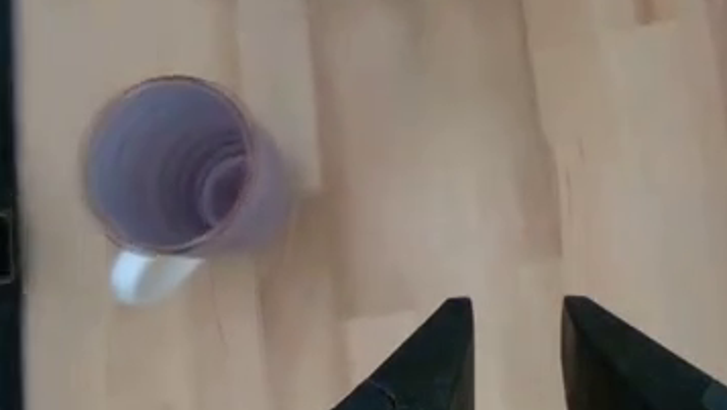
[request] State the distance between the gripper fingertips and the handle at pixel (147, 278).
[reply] around 27.7 centimetres
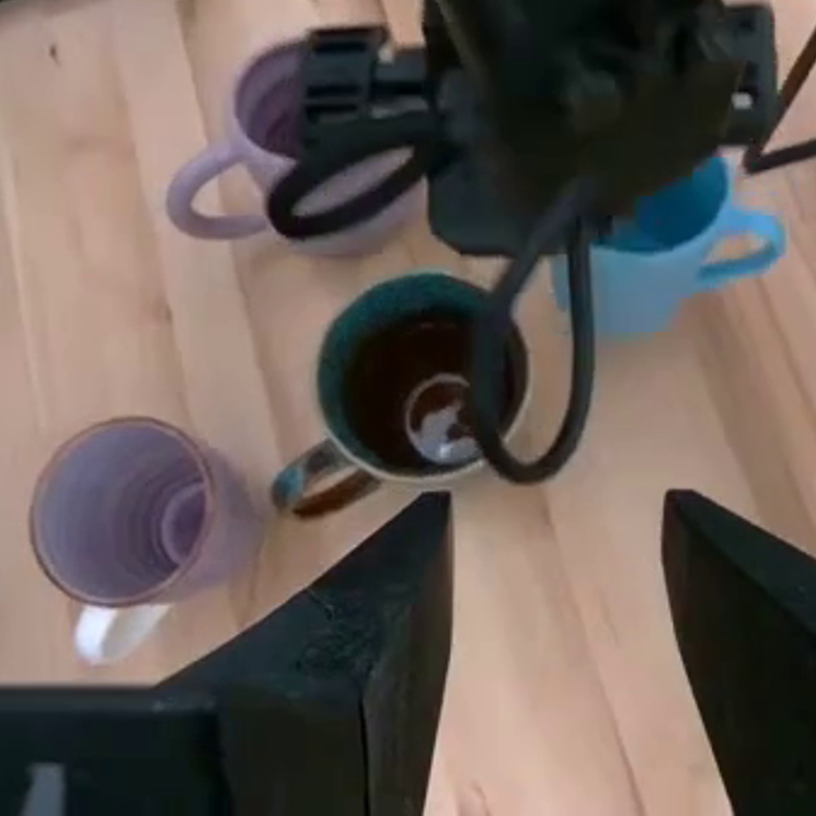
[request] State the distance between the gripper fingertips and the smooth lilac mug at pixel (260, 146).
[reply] around 37.8 centimetres
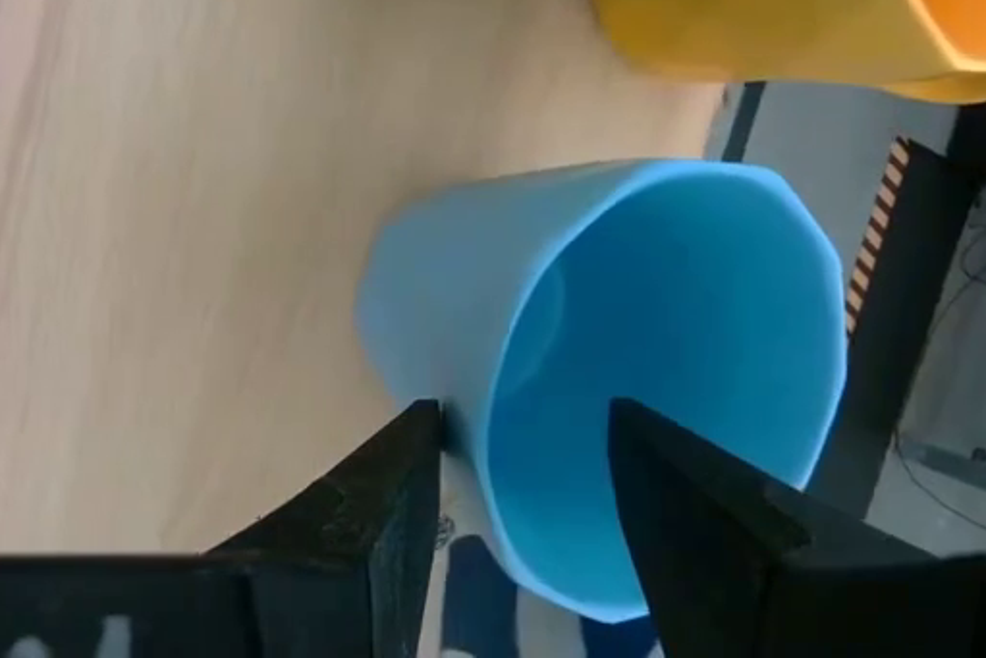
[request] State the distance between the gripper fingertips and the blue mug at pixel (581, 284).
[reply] around 7.9 centimetres
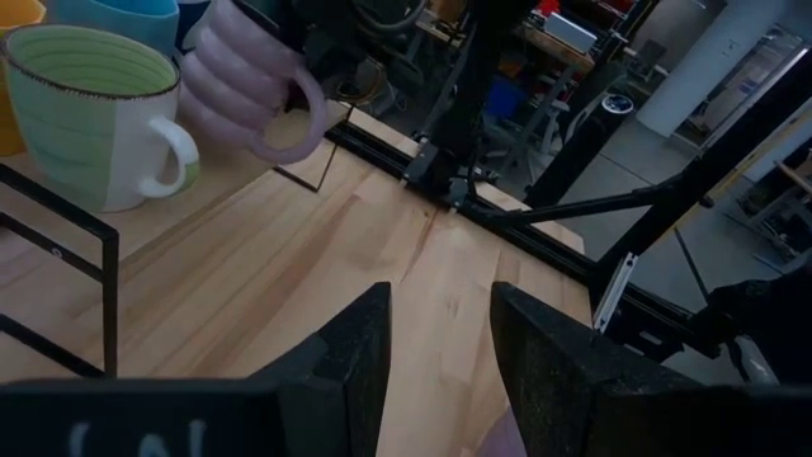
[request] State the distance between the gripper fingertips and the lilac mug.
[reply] around 29.5 centimetres
